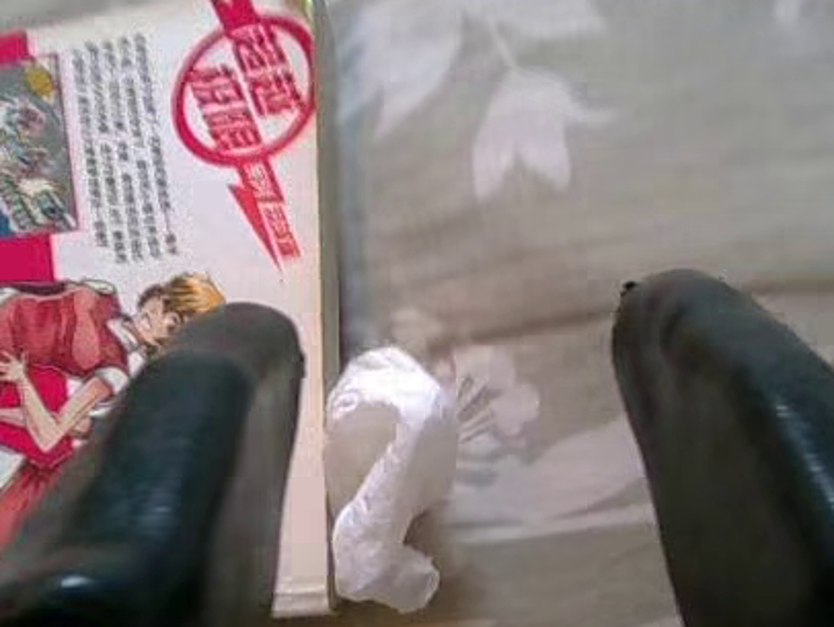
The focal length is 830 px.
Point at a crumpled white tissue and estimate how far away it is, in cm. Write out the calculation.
Position in the image: (391, 471)
Opposite edges: (380, 604), (398, 347)
Apparent span = √((398 − 380)² + (604 − 347)²) = 258 px
Actual span ≈ 5.0 cm
Distance = focal length × actual span ÷ apparent span = 830 × 5.0 ÷ 258 = 16.1 cm
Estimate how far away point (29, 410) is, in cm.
18.5
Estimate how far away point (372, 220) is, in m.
0.186
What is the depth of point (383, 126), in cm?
19.2
